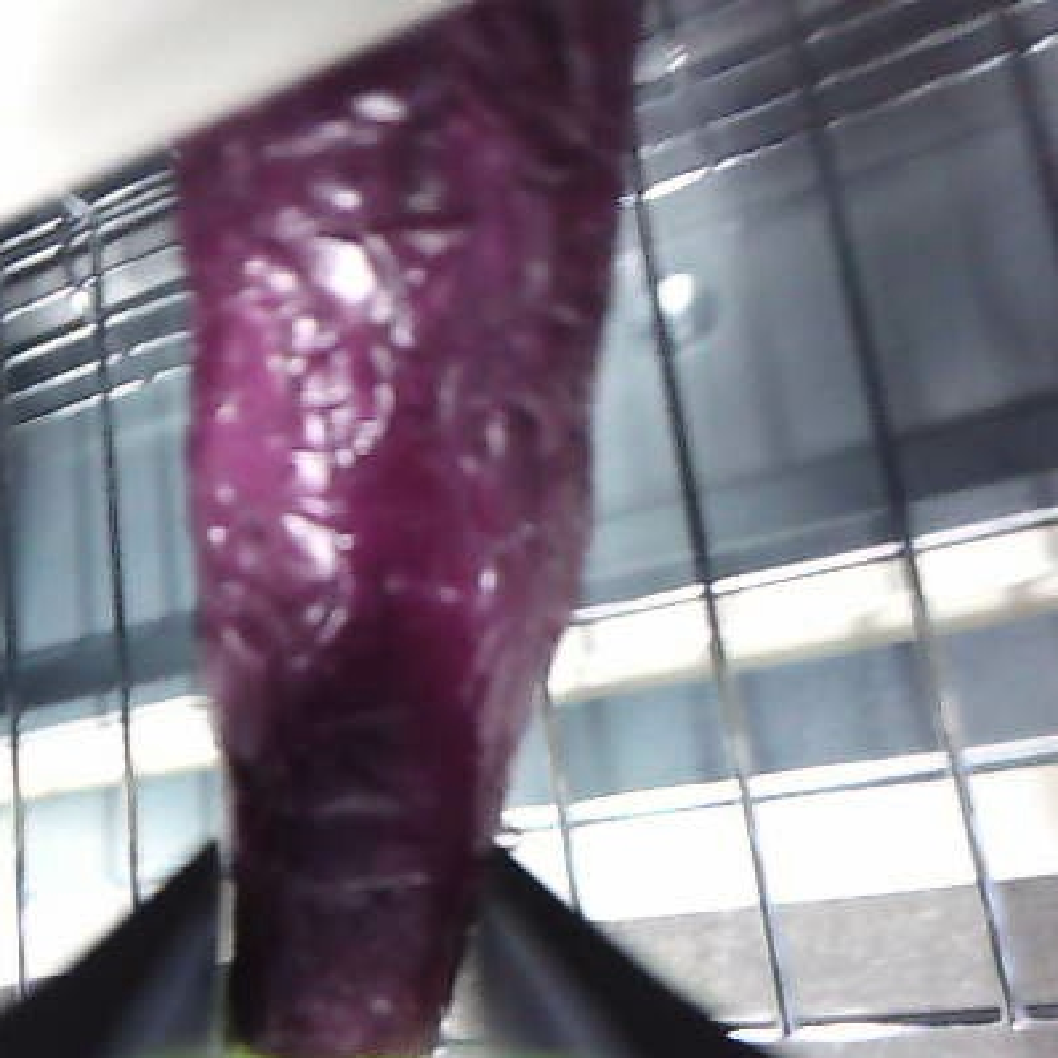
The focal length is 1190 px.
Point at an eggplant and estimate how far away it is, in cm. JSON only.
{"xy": [397, 227], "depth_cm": 7.8}
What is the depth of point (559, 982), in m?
0.097
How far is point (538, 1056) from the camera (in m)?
0.097
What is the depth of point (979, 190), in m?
0.208
